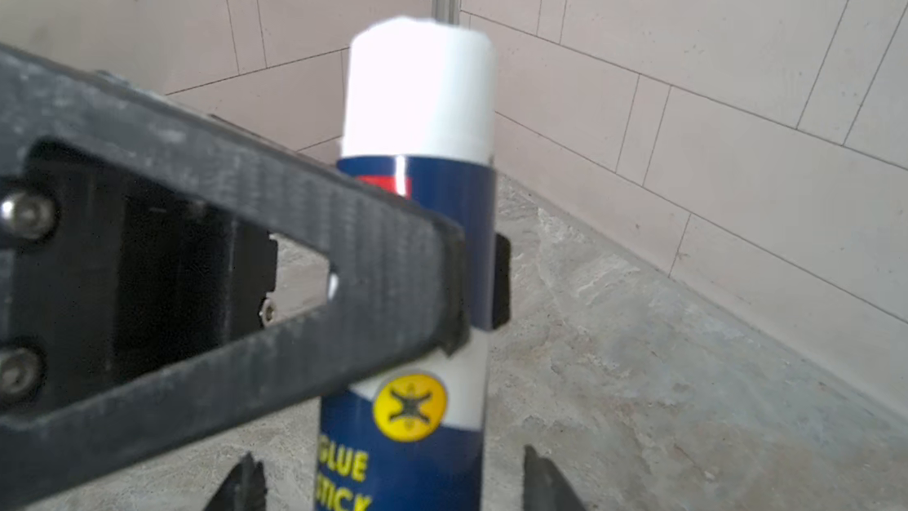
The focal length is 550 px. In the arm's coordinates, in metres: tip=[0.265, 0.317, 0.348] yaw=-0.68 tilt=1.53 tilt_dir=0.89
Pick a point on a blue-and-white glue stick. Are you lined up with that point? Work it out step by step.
Blue-and-white glue stick: pixel (400, 438)
Going straight down, the gripper lands at: (385, 494)
Offset right in the image: about 0.002 m
Offset up in the image: about -0.011 m, after correcting for the viewing angle (in raw pixels, the point is above the landing spot)
Image right, in the arm's axes = (cos(yaw), sin(yaw)) = (cos(-0.68), sin(-0.68)) = (0.778, -0.629)
Image up, in the arm's axes = (-sin(yaw), cos(yaw)) = (0.629, 0.778)
Move = offset right * image right + offset up * image up = 0.002 * (0.778, -0.629) + (-0.011) * (0.629, 0.778) = (-0.005, -0.010) m
Target = tip + move = (0.265, 0.317) + (-0.005, -0.010) = (0.260, 0.307) m
Length of the move = sqrt((-0.005)^2 + (-0.010)^2) = 0.011 m
Lined up (within 0.02 m)? 0.011 < 0.02, so yes
